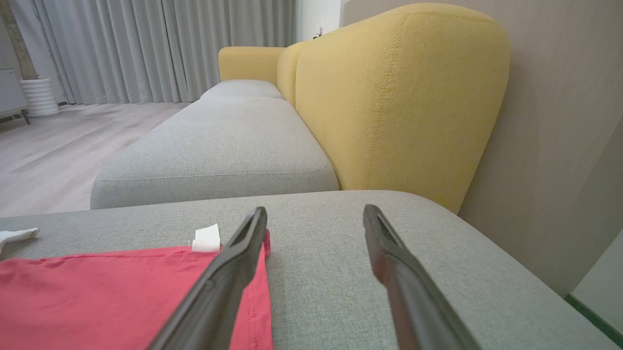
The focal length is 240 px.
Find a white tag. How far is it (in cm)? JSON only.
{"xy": [206, 238], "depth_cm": 25.8}
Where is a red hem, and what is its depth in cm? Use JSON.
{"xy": [121, 292], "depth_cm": 19.2}
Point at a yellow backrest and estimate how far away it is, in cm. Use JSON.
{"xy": [399, 97], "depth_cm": 44.8}
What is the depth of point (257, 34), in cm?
301.9
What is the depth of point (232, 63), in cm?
250.8
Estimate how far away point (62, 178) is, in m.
1.179
